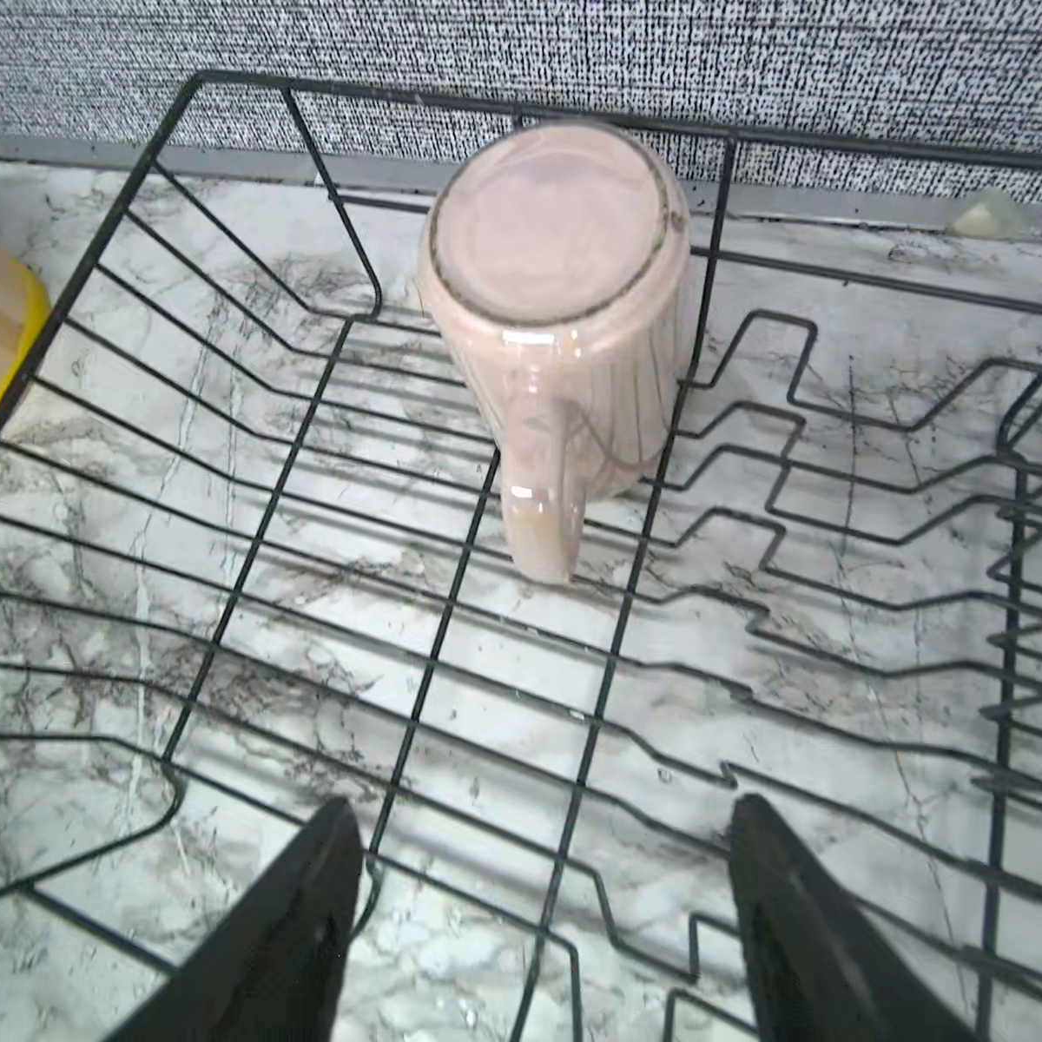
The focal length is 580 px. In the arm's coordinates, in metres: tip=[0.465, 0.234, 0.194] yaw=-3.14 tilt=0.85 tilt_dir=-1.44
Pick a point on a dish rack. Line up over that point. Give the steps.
Dish rack: pixel (358, 453)
Where the gripper would land: (600, 787)
Offset right in the picture: about -0.133 m
Offset up in the picture: about 0.158 m
Picture right, in the arm's axes = (cos(yaw), sin(yaw)) = (cos(-3.14), sin(-3.14)) = (-1.000, -0.002)
Picture up, in the arm's axes = (-sin(yaw), cos(yaw)) = (0.002, -1.000)
Move = offset right * picture right + offset up * picture up = -0.133 * (-1.000, -0.002) + 0.158 * (0.002, -1.000) = (0.133, -0.158) m
Goal = tip + move = (0.465, 0.234) + (0.133, -0.158) = (0.598, 0.076) m
Length of the move = sqrt(0.133^2 + (-0.158)^2) = 0.207 m
Lined up before the move (within 0.02 m)? 0.207 >= 0.02, so no
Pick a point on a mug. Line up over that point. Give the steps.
Mug: pixel (555, 244)
Where the gripper would land: (600, 787)
Offset right in the picture: about -0.003 m
Offset up in the picture: about 0.142 m
Picture right, in the arm's axes = (cos(yaw), sin(yaw)) = (cos(-3.14), sin(-3.14)) = (-1.000, -0.002)
Picture up, in the arm's axes = (-sin(yaw), cos(yaw)) = (0.002, -1.000)
Move = offset right * picture right + offset up * picture up = -0.003 * (-1.000, -0.002) + 0.142 * (0.002, -1.000) = (0.003, -0.142) m
Goal = tip + move = (0.465, 0.234) + (0.003, -0.142) = (0.468, 0.092) m
Length of the move = sqrt(0.003^2 + (-0.142)^2) = 0.142 m
Lined up before the move (within 0.02 m)? 0.142 >= 0.02, so no
